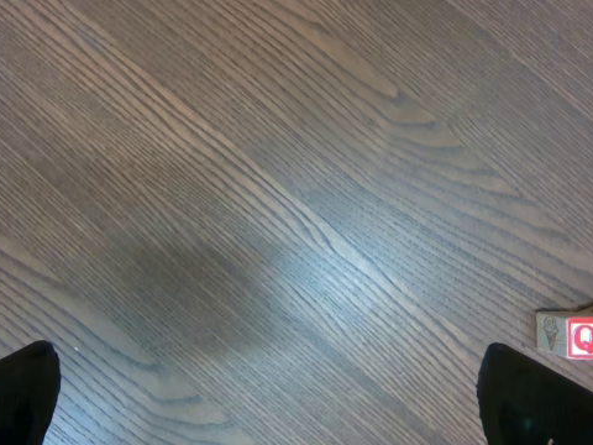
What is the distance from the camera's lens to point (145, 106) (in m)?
0.30

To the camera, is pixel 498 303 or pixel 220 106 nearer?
pixel 220 106

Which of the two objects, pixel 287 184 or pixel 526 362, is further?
pixel 287 184

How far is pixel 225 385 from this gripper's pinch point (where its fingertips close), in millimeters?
226

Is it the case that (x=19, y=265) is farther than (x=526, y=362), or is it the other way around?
(x=19, y=265)

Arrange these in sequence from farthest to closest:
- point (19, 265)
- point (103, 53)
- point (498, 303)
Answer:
point (498, 303) > point (103, 53) > point (19, 265)

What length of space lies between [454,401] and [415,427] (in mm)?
37

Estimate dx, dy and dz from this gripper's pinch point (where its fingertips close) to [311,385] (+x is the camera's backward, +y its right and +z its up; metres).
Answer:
(-0.213, 0.020, -0.090)

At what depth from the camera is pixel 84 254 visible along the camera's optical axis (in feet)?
0.95

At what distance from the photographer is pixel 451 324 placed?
32.8 cm

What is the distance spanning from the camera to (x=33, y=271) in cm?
28.2

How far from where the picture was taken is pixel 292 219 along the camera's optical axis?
0.31 m

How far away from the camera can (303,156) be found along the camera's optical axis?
0.32 metres

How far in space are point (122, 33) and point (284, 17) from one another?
13.0 cm

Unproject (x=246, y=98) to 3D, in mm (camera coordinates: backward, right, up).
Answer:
(-316, -40, 98)

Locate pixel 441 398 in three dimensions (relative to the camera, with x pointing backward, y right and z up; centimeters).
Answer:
(-32.2, 11.3, -13.8)

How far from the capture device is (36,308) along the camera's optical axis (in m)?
0.28

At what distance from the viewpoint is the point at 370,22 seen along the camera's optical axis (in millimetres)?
337

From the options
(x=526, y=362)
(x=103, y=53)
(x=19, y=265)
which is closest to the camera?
(x=526, y=362)

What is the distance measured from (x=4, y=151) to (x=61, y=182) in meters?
0.05

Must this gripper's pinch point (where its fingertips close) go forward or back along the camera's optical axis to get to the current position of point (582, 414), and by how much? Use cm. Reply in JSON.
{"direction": "back", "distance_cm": 2.6}

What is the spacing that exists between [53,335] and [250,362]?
0.483 ft

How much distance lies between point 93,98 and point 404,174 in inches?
9.94

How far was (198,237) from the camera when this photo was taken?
0.30m

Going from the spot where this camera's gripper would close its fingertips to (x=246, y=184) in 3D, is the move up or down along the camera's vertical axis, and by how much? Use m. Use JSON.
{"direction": "up", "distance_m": 0.063}

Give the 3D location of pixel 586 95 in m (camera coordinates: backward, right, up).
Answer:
(-0.362, 0.247, 0.108)

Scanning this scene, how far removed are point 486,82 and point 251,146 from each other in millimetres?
206
